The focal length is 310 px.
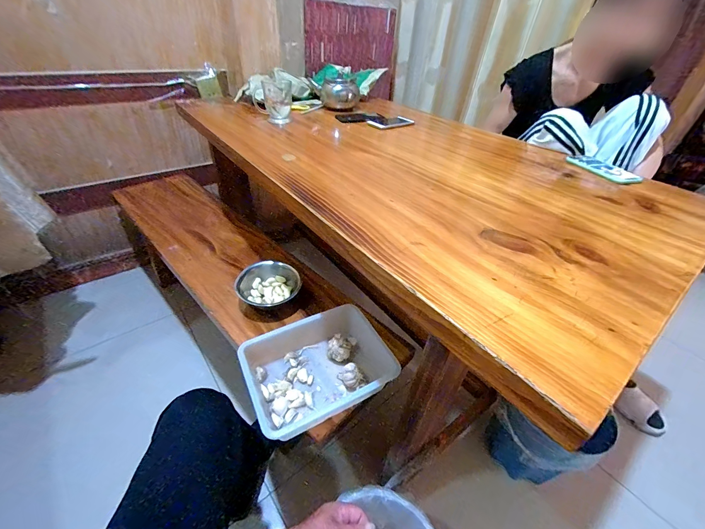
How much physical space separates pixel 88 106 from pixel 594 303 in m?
1.49

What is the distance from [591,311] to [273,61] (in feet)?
4.72

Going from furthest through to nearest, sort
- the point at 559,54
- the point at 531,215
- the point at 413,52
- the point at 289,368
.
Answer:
the point at 413,52 → the point at 559,54 → the point at 289,368 → the point at 531,215

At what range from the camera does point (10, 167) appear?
33.07 inches

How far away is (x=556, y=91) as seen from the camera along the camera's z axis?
1.02 meters

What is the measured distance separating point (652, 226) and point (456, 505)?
31.89 inches

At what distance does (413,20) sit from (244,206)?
1.54 metres

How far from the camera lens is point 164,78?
3.979ft

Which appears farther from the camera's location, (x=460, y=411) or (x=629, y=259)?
(x=460, y=411)

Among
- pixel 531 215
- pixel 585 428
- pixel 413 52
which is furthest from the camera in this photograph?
pixel 413 52

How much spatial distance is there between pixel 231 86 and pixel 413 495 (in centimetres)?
160.1

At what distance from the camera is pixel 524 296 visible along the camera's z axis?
379mm

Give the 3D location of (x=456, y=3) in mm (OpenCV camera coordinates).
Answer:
(517, -1290, 1512)

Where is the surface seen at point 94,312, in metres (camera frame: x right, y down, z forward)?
(-0.993, 0.185, 1.181)

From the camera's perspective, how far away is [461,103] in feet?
5.29

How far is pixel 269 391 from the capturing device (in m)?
0.60

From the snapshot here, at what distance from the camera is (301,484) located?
2.808 ft

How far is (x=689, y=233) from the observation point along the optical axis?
1.782 feet

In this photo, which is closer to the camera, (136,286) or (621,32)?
(621,32)

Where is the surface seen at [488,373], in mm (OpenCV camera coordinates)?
(141, 112, 317)

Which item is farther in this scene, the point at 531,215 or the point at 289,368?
the point at 289,368

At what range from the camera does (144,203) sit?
4.479 feet

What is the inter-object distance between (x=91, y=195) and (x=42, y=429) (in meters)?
0.83
